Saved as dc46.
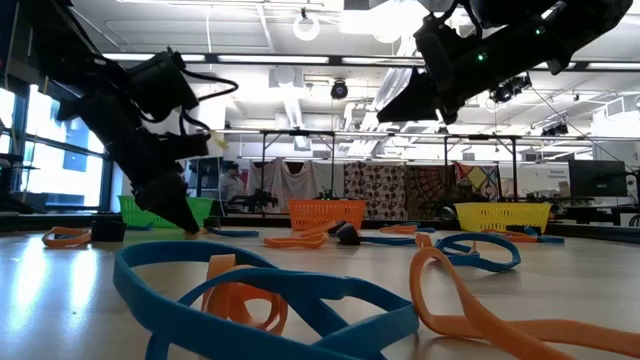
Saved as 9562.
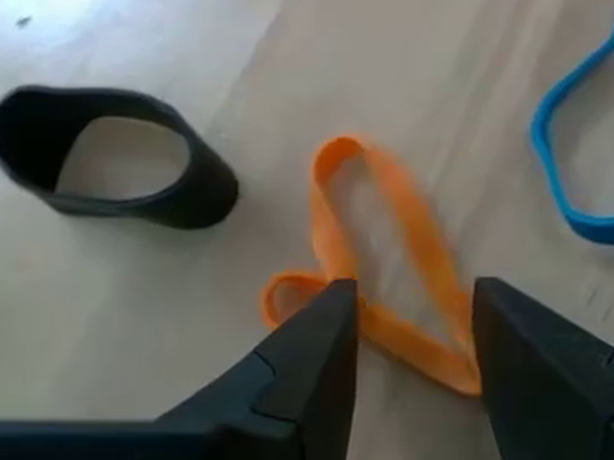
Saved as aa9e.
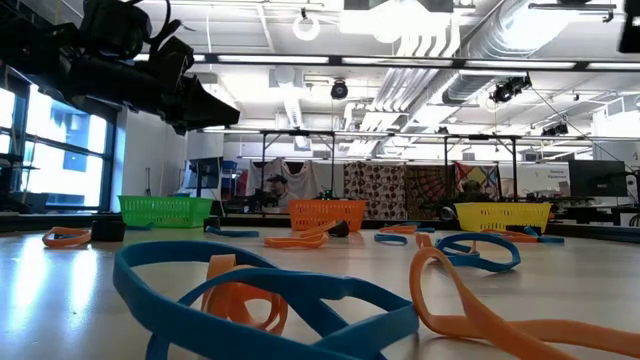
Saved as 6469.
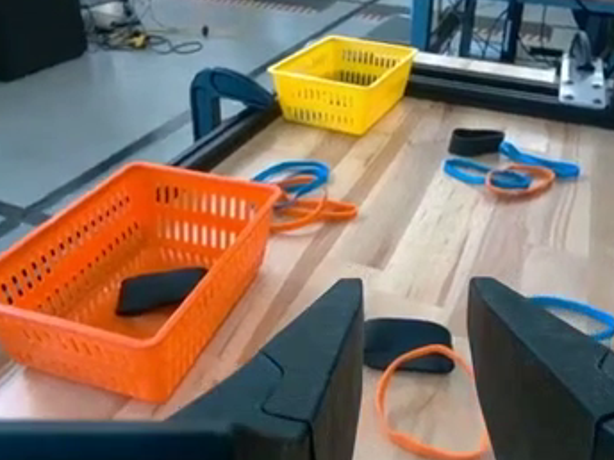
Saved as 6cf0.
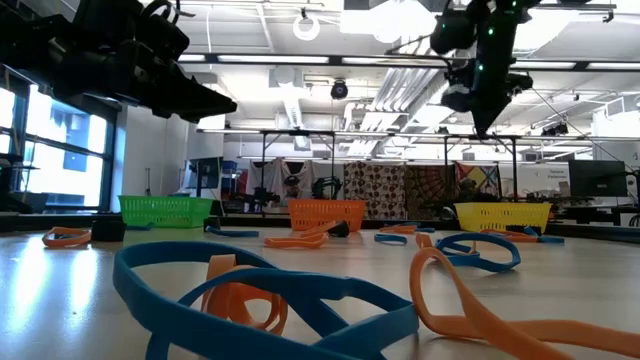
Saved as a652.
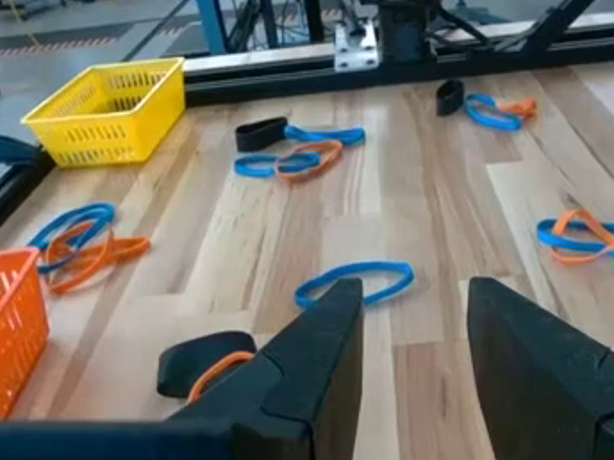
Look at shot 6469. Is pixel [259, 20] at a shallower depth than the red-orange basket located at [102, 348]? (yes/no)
No.
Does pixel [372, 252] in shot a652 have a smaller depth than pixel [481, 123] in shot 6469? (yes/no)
Yes.
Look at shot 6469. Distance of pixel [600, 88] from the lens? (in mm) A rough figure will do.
638
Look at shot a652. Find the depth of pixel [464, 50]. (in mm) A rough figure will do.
647
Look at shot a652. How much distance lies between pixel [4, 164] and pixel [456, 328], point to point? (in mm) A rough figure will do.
467
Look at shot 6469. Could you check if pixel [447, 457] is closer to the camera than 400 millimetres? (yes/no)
Yes.
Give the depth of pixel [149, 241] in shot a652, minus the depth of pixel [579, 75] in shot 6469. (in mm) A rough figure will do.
-222
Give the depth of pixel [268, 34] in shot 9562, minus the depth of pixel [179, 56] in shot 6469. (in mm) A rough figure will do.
-3475
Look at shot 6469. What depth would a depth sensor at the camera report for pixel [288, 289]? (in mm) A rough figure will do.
380
